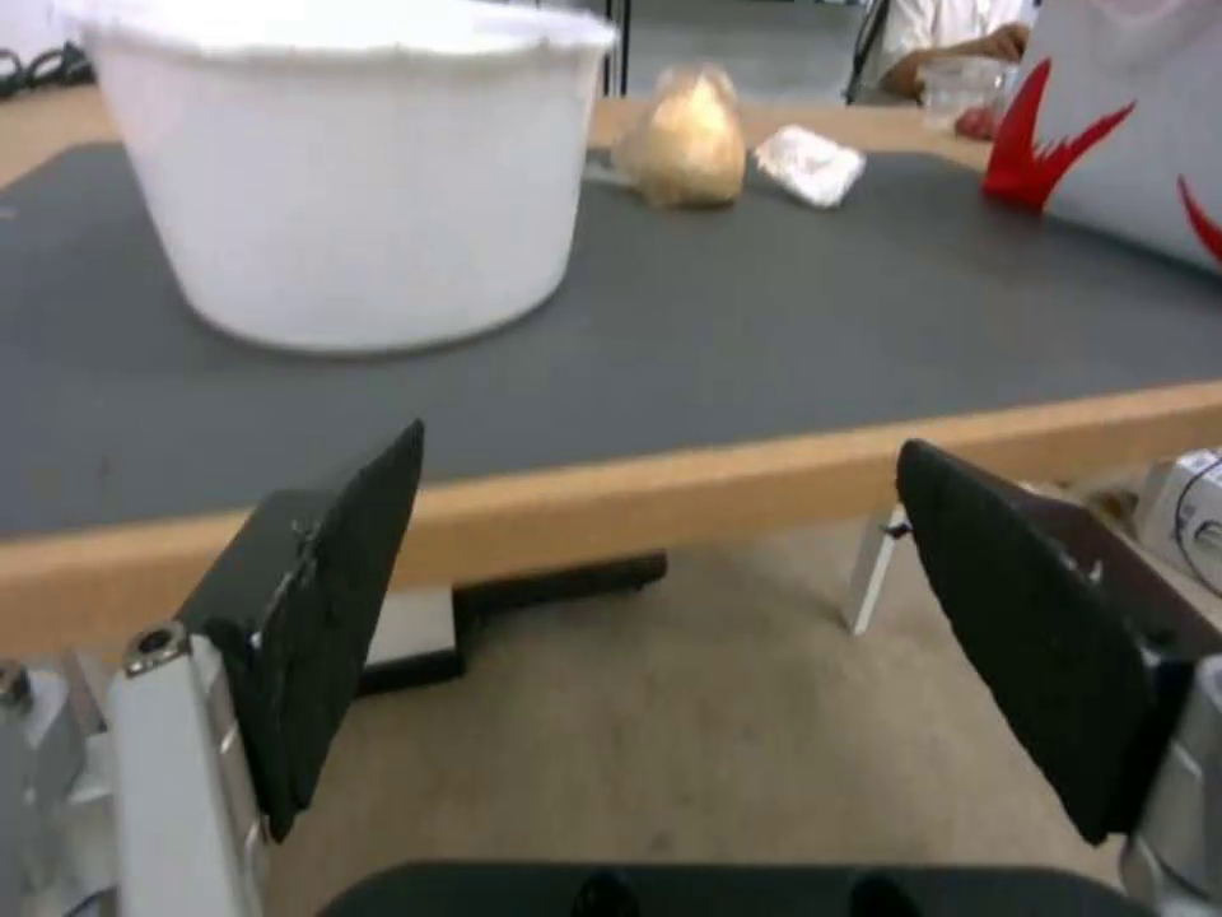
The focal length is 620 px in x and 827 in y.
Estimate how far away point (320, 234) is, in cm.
22.0
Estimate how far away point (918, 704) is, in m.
1.143
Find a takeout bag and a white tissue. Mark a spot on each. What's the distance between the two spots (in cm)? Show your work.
Takeout bag: pixel (1109, 135), depth ≈ 43.2 cm
White tissue: pixel (808, 163), depth ≈ 46.1 cm
Gap across the image ≈ 20.3 cm
Depth gap = 46.1 - 43.2 = 2.9 cm
Total distance = √(gap across the image² + depth gap²) = √(20.3² + 2.9²) = 20.5 cm
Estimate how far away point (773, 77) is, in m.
3.189
